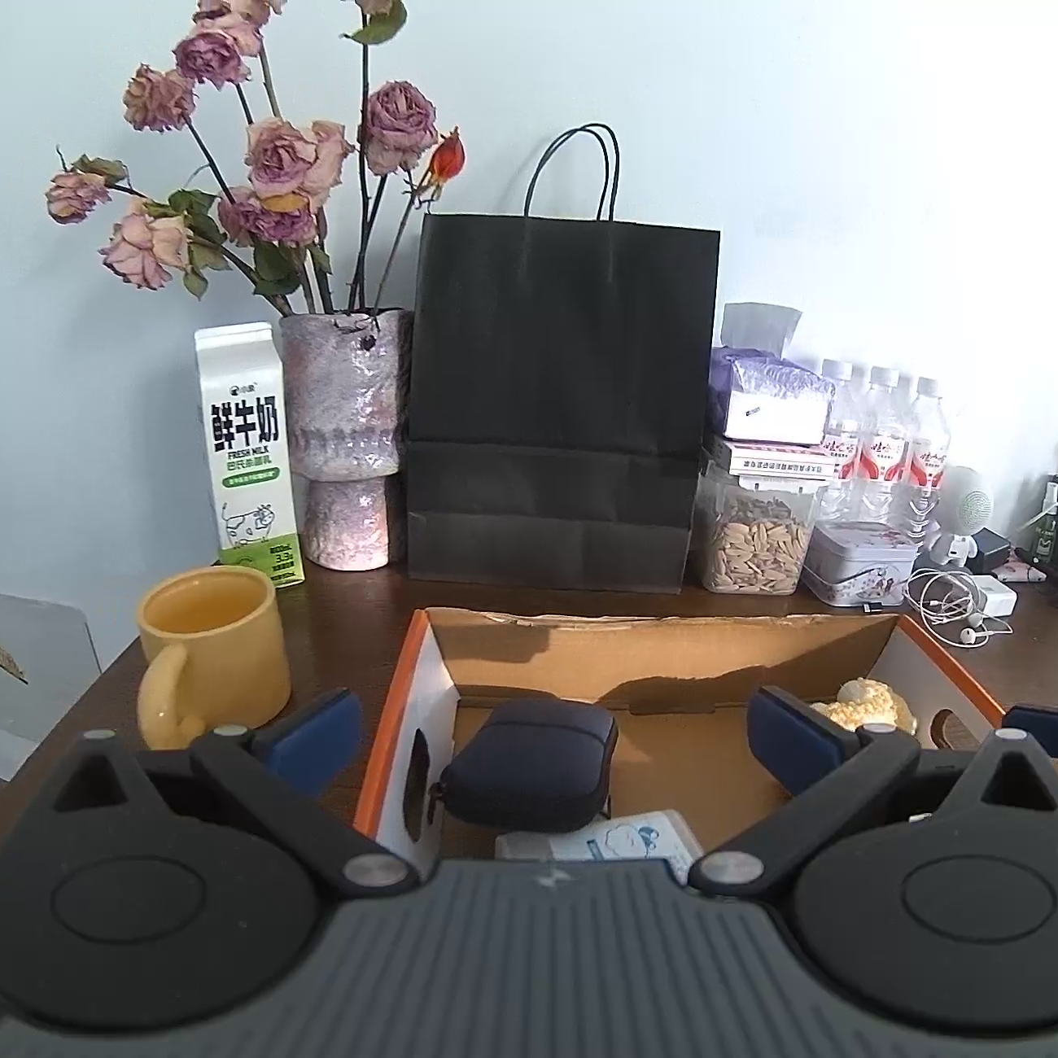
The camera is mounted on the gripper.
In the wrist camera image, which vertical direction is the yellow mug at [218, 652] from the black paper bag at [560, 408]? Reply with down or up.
down

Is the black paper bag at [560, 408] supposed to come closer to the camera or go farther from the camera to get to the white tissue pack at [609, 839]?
closer

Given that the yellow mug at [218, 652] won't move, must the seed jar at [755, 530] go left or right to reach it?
left

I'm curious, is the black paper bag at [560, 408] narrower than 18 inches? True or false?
true

